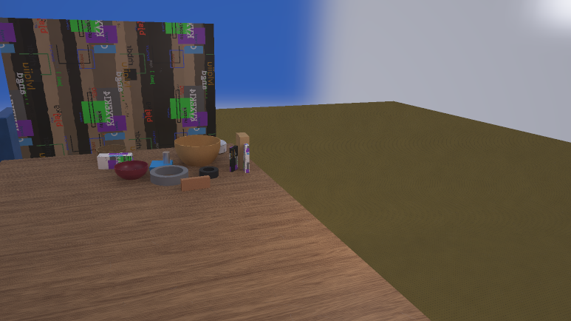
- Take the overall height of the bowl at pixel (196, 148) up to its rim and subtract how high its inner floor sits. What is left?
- 6.3 centimeters
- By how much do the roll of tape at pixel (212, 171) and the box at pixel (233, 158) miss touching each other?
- 3.9 centimeters
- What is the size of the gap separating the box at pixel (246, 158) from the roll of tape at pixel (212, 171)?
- 7.8 centimeters
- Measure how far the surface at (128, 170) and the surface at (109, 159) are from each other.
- 7.6 centimeters
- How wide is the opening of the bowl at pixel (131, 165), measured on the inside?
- 8.7 centimeters
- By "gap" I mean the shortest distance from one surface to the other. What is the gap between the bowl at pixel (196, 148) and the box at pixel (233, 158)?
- 6.1 centimeters
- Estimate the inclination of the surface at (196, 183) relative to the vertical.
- 0 degrees
